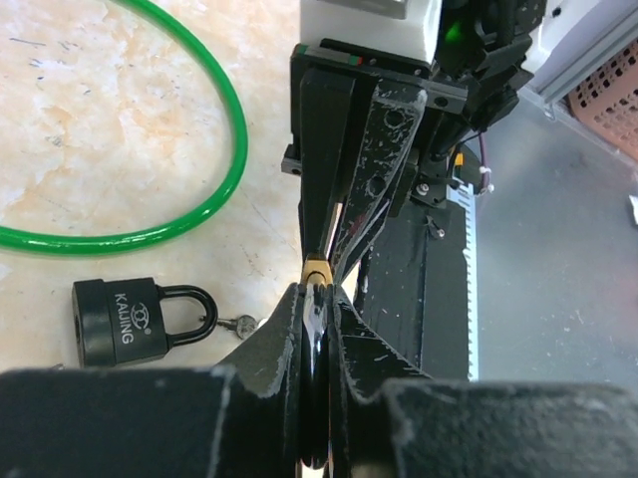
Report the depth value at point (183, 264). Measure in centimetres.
roughly 32.0 centimetres

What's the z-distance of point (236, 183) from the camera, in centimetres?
roughly 36.7 centimetres

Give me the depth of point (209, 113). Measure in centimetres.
roughly 40.1 centimetres

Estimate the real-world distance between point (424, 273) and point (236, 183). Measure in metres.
roughly 0.198 metres

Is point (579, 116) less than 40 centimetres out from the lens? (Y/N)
N

